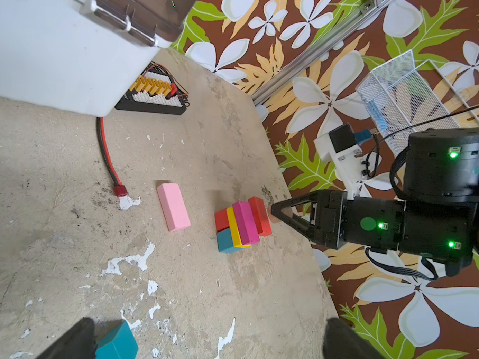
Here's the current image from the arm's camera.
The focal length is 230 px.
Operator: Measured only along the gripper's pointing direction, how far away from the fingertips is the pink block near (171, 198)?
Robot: 0.220 m
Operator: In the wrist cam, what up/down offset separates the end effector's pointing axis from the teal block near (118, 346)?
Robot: Down 0.101 m
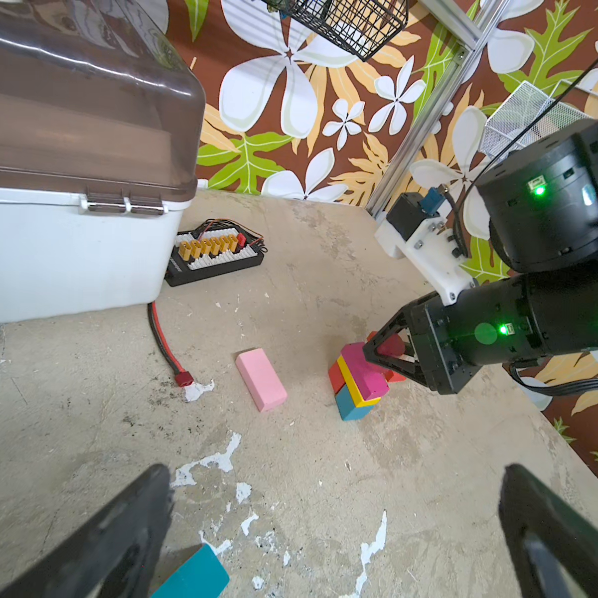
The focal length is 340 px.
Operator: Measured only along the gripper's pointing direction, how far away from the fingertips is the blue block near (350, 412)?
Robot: 0.218 m
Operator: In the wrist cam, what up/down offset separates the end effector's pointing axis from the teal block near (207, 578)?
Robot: Down 0.172 m
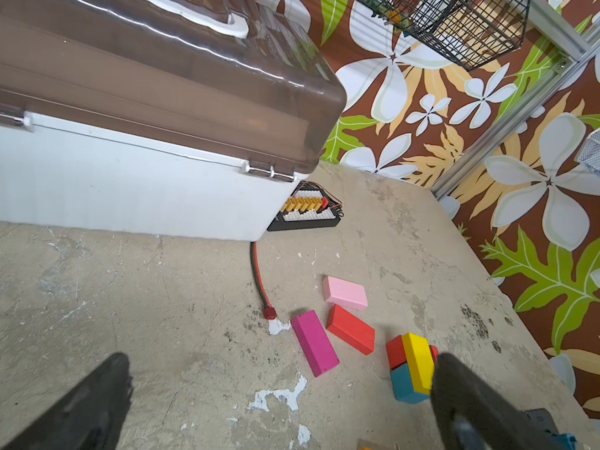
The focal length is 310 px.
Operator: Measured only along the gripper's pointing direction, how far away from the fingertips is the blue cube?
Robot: 0.161 m
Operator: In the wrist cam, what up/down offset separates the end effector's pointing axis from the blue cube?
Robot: Down 0.254 m
